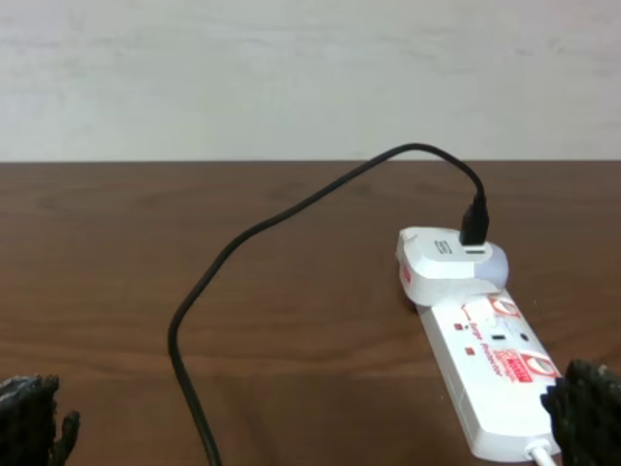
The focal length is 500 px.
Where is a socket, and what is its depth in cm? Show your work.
Location: (499, 367)
Endpoints: (450, 393), (547, 355)
Apparent size = sqrt((547 - 450)**2 + (393 - 355)**2) = 104 px
Real size ~ 6.5 cm
Depth = focal length * real size / apparent size = 500 * 6.5 / 104 = 31.2 cm
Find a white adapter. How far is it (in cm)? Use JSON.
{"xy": [443, 259], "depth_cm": 33.7}
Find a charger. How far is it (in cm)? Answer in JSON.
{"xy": [262, 226], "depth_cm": 48.0}
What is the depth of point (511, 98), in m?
0.585
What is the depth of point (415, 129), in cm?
60.3
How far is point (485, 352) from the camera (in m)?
0.307
